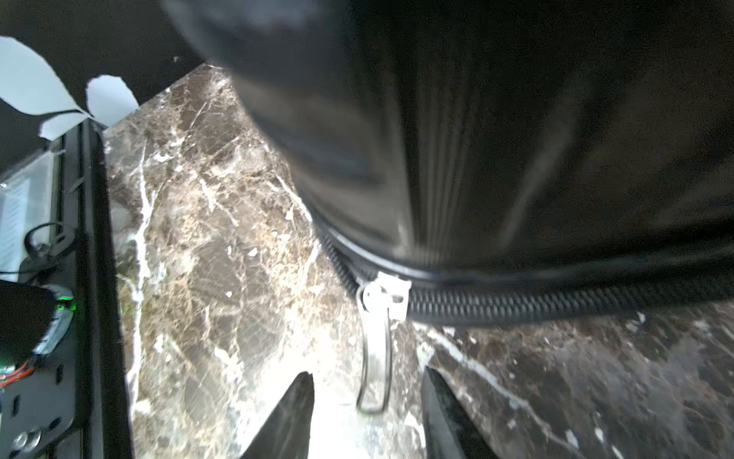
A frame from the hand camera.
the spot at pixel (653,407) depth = 0.13 metres
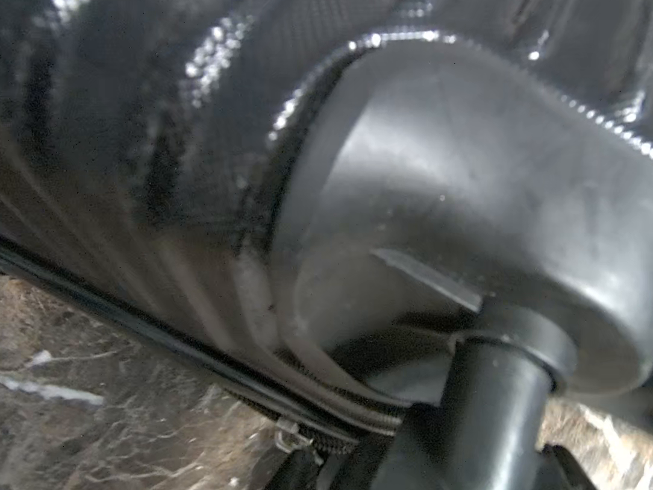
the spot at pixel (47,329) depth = 0.27 metres
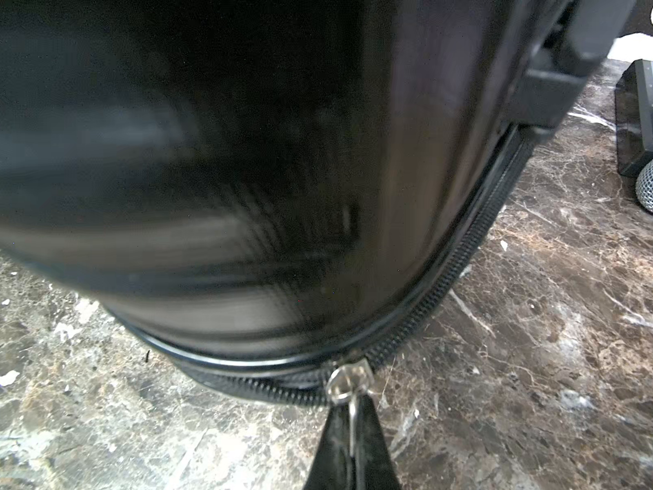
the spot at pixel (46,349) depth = 0.20 metres
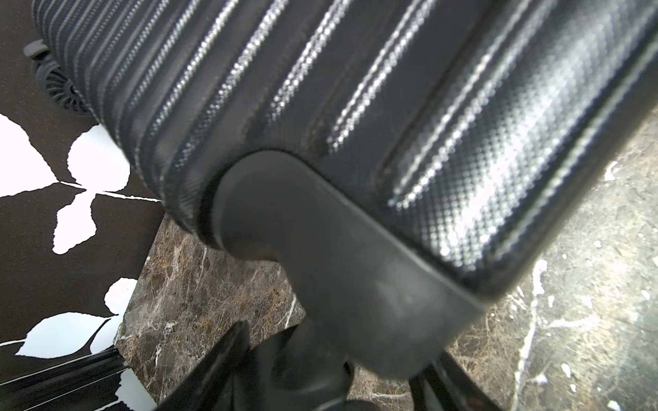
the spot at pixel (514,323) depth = 0.21 metres
